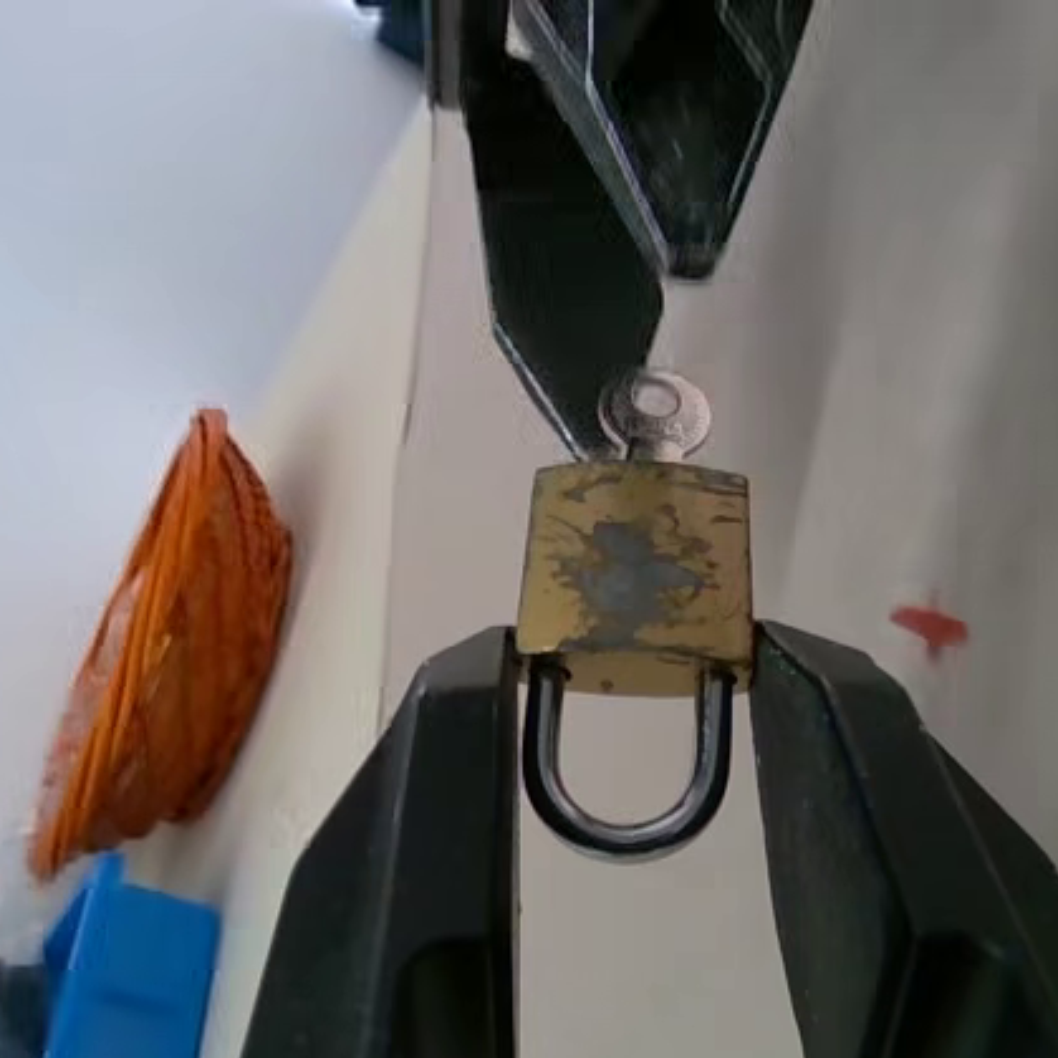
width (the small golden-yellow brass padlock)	0.02 meters.
